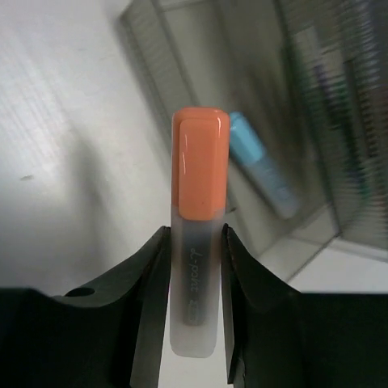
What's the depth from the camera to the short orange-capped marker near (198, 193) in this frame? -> 12.4 cm
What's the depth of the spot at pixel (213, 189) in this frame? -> 12.3 cm
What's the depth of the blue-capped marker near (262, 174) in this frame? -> 28.4 cm
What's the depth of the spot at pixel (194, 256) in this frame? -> 13.2 cm
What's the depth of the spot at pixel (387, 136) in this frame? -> 20.5 cm
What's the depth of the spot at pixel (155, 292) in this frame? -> 9.5 cm
